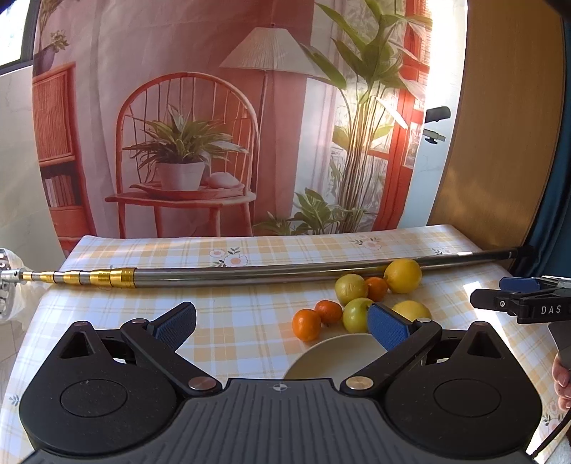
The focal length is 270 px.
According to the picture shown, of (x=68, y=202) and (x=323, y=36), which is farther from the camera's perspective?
(x=68, y=202)

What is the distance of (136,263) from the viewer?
40.1cm

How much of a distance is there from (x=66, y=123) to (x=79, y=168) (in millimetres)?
151

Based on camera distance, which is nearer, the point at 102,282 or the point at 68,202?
the point at 102,282

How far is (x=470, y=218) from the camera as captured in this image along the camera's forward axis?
0.621 meters

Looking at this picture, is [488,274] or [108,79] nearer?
[488,274]

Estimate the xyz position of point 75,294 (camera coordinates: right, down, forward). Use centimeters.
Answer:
(-31.2, 8.1, 31.2)

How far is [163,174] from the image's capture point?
2.257 ft

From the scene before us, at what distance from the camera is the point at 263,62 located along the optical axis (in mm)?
563

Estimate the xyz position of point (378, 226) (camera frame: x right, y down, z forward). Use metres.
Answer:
(0.330, -0.050, 0.857)

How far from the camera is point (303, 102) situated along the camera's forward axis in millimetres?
638

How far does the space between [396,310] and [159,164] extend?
677 millimetres

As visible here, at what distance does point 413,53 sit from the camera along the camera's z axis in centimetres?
56.8

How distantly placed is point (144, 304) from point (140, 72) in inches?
23.02

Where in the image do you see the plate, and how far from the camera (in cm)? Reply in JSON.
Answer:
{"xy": [332, 357], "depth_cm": 27.2}

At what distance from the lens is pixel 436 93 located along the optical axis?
0.727 metres

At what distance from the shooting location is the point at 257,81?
1.937ft

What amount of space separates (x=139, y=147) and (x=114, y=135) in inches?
3.54
